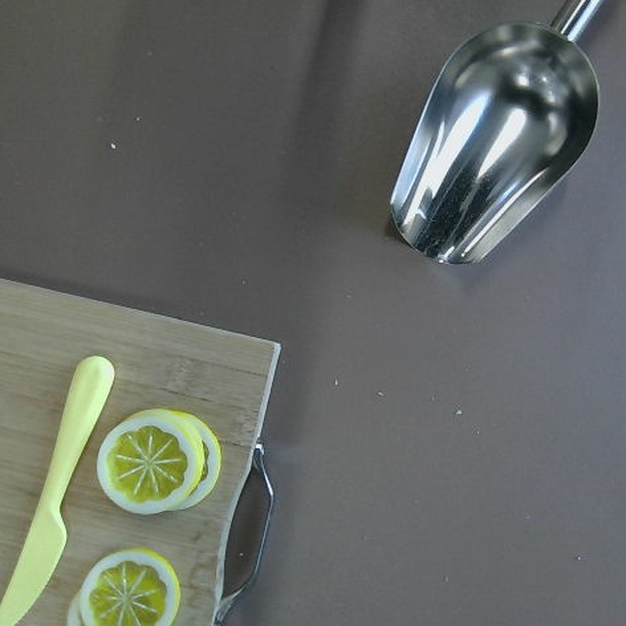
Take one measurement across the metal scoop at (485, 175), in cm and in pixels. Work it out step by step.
Real size ≈ 14.6 cm
Opposite edges: (451, 262), (545, 27)
Apparent size = √((545 - 451)² + (262 - 27)²) = 253 px
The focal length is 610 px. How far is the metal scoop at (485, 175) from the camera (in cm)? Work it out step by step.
Distance = focal length · real size / apparent size = 610 · 14.6 / 253 = 35.2 cm
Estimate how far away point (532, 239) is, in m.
0.399
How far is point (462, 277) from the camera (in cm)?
39.7
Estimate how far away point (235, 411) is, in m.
0.373
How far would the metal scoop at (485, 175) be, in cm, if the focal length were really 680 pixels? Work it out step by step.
Distance = focal length · real size / apparent size = 680 · 14.6 / 253 = 39.2 cm
